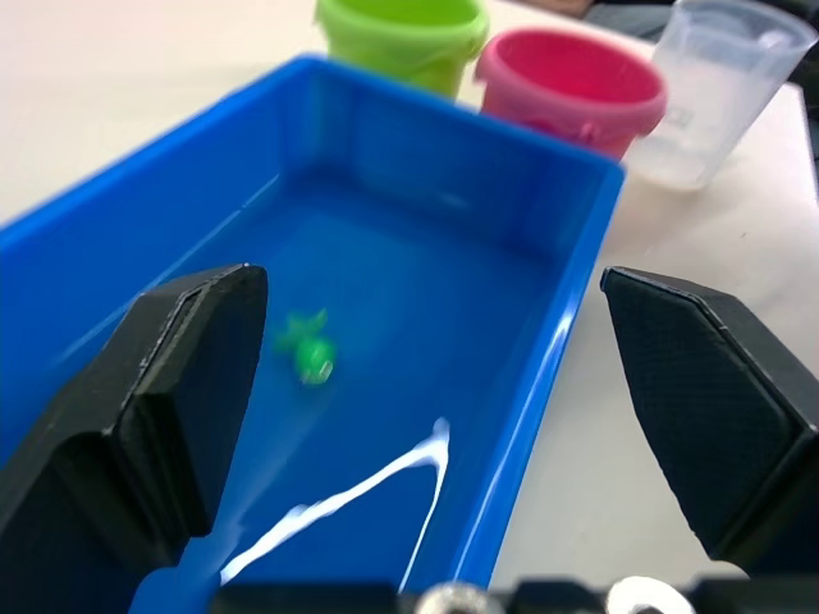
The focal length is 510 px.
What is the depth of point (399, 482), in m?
0.204
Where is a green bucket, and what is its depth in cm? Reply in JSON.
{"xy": [360, 26], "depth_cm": 32.2}
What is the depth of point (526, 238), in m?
0.301
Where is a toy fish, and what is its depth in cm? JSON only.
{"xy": [314, 352], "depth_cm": 22.5}
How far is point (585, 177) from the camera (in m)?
0.274
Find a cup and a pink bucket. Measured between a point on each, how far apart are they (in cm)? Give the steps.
Cup: at (726, 54), depth ≈ 35.6 cm
Pink bucket: at (593, 105), depth ≈ 28.6 cm
Offset across the image ≈ 13.9 cm
Depth offset = 35.6 − 28.6 = 7.0 cm
Straight-line distance = √(offset across the image² + depth offset²) = √(13.9² + 7.0²) = 15.6 cm
